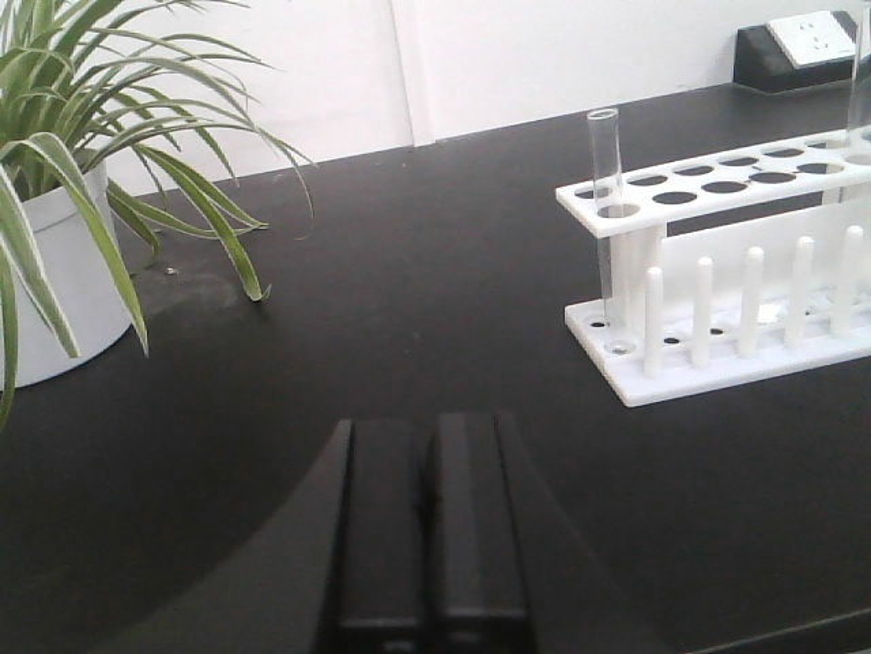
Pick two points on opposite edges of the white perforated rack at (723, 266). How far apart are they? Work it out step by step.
True size ≈ 14.0 cm
Opposite edges: (701, 157), (747, 381)
Size in the image = sqrt((747 - 701)^2 + (381 - 157)^2) = 229 px
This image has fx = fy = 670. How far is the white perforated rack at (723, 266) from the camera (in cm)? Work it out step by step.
Distance from the camera = focal length * true size / size in the image = 670 * 14.0 / 229 = 41.0 cm
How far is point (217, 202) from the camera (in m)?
0.634
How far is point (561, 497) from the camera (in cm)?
31.4
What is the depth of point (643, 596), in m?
0.264
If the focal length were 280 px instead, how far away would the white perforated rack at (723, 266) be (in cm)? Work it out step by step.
Distance from the camera = focal length * true size / size in the image = 280 * 14.0 / 229 = 17.1 cm
